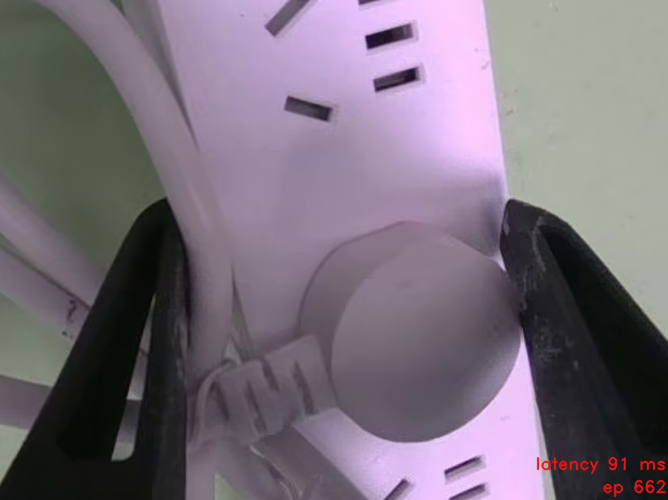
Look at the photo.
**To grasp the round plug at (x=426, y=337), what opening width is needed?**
3.4 centimeters

